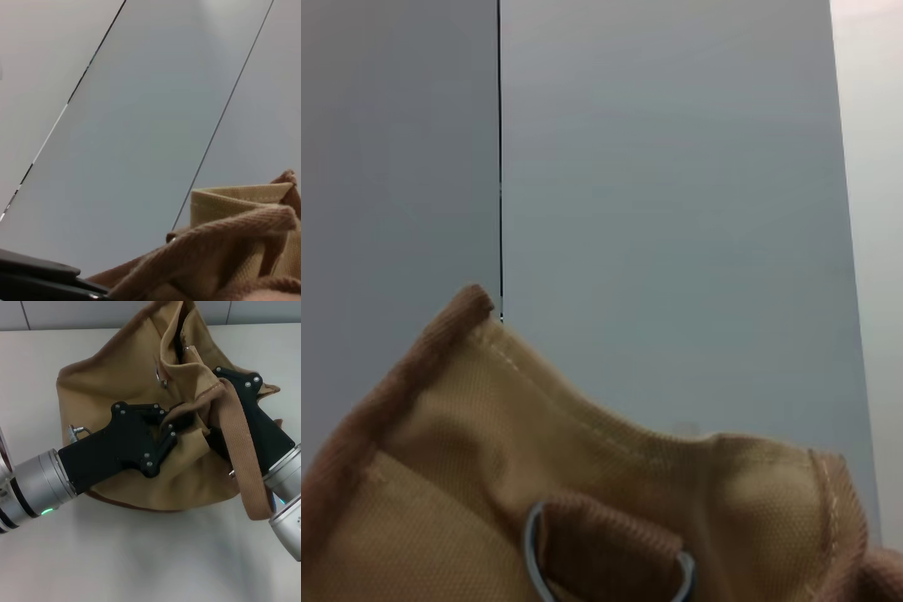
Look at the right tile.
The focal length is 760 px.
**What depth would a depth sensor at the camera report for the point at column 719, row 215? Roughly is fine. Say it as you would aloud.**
Thirty-five inches.

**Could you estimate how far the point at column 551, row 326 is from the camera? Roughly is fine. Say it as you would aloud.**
Thirty-three inches.

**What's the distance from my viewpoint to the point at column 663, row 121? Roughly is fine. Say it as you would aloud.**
Thirty-five inches.

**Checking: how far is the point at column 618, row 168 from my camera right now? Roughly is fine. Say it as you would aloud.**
Thirty-five inches.

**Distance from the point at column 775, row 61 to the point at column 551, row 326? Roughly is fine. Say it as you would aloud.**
Seventeen inches.

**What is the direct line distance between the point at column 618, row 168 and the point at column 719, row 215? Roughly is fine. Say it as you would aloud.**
Five inches.

